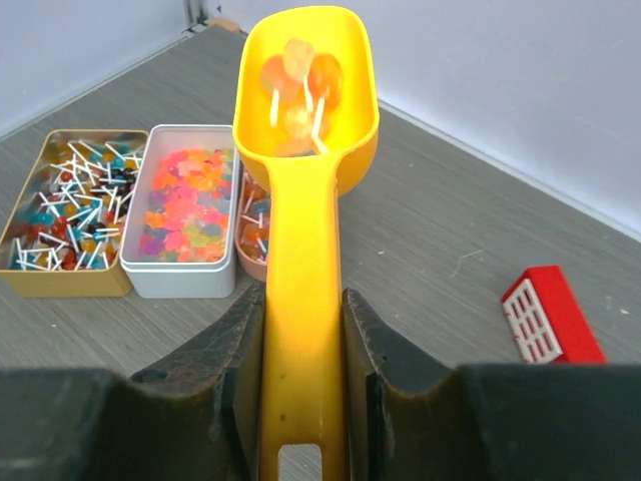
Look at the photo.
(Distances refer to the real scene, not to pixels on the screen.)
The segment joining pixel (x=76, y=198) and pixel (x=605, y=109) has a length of 59.3 centimetres.
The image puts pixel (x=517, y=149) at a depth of 56.9 centimetres.
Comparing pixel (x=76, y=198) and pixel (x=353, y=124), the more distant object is pixel (x=76, y=198).
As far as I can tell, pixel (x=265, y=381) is 11.1 centimetres from the camera.
